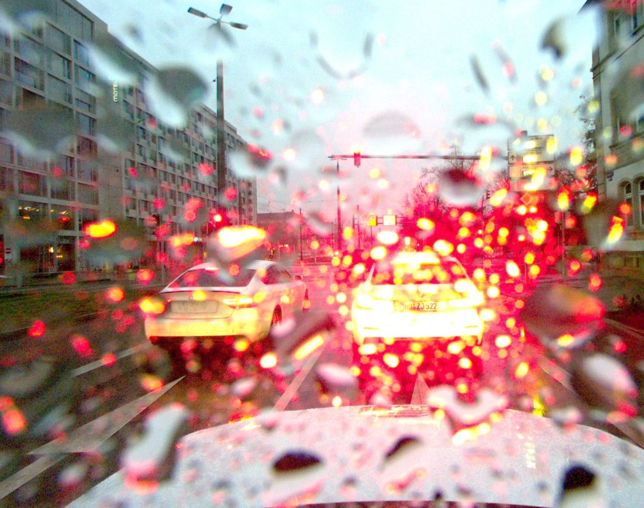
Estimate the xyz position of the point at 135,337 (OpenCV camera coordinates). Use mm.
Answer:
(-2519, 1150, 6372)

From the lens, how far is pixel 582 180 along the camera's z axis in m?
14.8

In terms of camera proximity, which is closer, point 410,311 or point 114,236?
point 410,311

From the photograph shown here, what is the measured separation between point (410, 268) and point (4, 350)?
7.00 m

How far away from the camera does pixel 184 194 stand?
82.0m

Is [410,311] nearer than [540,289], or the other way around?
[410,311]

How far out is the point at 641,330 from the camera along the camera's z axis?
6.31 meters

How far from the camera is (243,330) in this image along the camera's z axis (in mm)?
6118

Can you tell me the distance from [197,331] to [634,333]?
272 inches

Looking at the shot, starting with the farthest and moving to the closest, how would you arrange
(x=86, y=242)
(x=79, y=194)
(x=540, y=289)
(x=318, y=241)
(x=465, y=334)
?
(x=79, y=194), (x=86, y=242), (x=318, y=241), (x=540, y=289), (x=465, y=334)

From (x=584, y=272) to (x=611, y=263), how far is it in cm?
287

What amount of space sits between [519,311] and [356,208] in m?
65.5

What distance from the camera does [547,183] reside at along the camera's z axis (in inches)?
607

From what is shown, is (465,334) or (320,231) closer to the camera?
(465,334)

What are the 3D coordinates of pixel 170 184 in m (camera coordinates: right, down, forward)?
(-25.49, -12.00, 77.95)

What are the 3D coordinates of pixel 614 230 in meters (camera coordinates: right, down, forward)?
(12.55, -1.00, 16.22)

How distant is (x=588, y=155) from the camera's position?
47.8 ft

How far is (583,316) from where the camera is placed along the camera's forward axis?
816cm

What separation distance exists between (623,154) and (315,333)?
16.4m

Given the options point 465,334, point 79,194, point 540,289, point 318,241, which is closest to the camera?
point 465,334

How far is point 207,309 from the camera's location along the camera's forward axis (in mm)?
6218

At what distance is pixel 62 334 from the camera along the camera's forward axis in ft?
29.7

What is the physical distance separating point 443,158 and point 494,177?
2.21 meters
